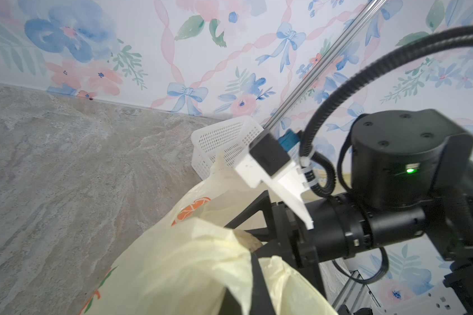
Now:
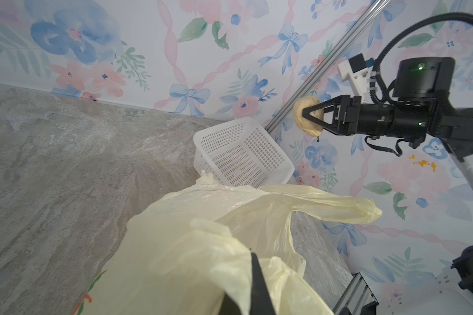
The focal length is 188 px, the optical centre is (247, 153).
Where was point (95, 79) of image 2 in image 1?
[91, 77]
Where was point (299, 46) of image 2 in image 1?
[297, 44]
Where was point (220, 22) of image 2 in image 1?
[217, 20]
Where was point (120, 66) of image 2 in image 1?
[117, 64]
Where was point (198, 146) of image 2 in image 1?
[196, 145]
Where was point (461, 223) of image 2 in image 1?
hidden
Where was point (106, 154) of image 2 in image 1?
[103, 153]
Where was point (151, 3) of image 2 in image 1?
[147, 1]
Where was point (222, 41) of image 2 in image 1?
[220, 39]
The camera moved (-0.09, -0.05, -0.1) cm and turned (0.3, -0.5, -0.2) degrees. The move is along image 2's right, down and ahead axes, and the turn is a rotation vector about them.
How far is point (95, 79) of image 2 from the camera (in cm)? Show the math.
Same point in image 1: (91, 77)
Lens distortion: small
Corrected for the turn = (91, 77) rotated by (-0.3, 0.5, 0.2) degrees = (94, 78)
Disparity in x = 94 - 95 = -1 px, too small to triangulate
Estimated depth ≈ 47.9 cm
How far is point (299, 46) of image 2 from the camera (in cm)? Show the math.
Same point in image 1: (297, 44)
Lens distortion: small, but non-square pixels can throw off triangulation
Estimated depth ≈ 70.9 cm
